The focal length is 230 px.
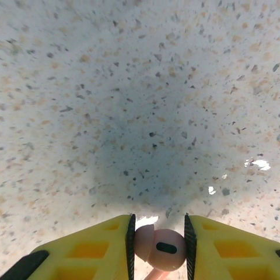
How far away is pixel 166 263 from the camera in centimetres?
8.3

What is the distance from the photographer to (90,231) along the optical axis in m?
0.08

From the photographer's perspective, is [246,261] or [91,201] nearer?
[246,261]

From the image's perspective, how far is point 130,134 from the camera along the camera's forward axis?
100 millimetres

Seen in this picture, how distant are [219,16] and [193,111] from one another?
0.129 ft

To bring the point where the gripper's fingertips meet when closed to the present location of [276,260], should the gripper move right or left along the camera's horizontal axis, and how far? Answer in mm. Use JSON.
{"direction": "right", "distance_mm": 26}

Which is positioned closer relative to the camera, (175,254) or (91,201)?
(175,254)

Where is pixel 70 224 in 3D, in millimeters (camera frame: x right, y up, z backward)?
(-33, -40, -109)

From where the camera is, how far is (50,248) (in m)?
0.07

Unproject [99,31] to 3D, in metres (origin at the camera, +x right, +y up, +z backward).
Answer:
(-0.016, 0.044, -0.093)

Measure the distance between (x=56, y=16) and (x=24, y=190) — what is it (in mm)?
75

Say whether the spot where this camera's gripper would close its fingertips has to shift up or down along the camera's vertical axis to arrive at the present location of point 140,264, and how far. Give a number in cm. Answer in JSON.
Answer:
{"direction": "down", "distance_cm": 2.5}

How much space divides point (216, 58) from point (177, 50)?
1.7 cm

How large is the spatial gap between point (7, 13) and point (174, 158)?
3.50 inches

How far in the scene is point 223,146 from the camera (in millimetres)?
99

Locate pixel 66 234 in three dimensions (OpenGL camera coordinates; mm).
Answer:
(-35, -45, -110)

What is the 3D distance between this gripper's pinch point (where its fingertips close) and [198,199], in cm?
2.4

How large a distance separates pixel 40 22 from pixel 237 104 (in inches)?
3.43

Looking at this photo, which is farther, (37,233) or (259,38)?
(37,233)

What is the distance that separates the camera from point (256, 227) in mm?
106

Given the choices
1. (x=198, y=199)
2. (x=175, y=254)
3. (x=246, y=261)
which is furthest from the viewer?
(x=198, y=199)

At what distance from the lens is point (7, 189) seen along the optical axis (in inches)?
4.21

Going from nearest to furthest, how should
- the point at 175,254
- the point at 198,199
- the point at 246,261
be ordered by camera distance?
the point at 246,261 → the point at 175,254 → the point at 198,199

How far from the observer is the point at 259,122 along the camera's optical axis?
9.7 cm

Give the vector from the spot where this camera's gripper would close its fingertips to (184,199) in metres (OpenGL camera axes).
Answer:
(0.012, 0.008, -0.012)

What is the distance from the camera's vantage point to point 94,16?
0.302 feet

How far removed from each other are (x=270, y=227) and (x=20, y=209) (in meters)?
0.12
